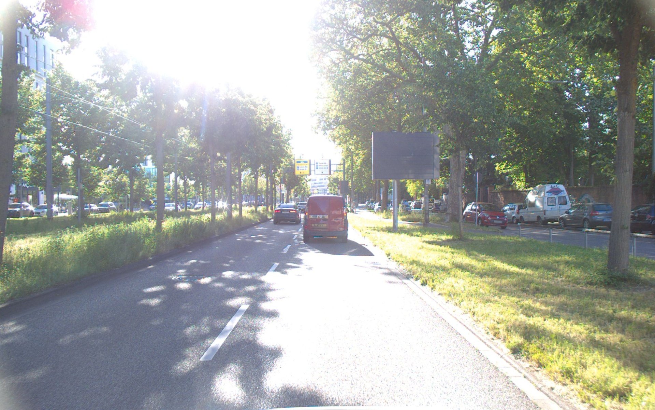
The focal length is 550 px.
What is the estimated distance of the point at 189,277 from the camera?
1144 cm

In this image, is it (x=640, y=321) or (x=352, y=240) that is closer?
(x=640, y=321)

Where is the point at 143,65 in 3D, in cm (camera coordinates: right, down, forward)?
(-580, -397, 1687)

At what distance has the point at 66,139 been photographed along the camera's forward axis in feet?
124

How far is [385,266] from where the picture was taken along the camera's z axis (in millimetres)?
14034

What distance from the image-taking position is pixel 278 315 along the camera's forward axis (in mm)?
7693

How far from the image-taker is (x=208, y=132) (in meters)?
28.5

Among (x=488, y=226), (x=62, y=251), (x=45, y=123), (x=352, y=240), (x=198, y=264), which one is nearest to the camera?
(x=62, y=251)

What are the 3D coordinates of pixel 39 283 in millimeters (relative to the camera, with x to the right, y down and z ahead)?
(-4605, 1223, 8642)

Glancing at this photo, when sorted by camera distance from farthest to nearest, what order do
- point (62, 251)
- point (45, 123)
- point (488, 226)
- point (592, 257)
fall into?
1. point (45, 123)
2. point (488, 226)
3. point (592, 257)
4. point (62, 251)

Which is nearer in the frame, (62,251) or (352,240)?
(62,251)

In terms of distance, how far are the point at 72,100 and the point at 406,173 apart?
2373 centimetres

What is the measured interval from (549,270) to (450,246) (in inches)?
214

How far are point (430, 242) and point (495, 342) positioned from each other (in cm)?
1287

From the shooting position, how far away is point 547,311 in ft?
23.9

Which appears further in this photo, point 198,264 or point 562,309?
point 198,264

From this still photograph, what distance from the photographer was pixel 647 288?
8984 millimetres

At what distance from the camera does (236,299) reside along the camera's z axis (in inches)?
350

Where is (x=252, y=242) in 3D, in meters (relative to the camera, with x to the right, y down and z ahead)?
(-3.04, 1.49, 20.88)

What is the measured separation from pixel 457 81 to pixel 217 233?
1125cm

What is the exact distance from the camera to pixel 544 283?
974 cm

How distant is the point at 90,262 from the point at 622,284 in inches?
391

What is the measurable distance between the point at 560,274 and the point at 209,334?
794cm
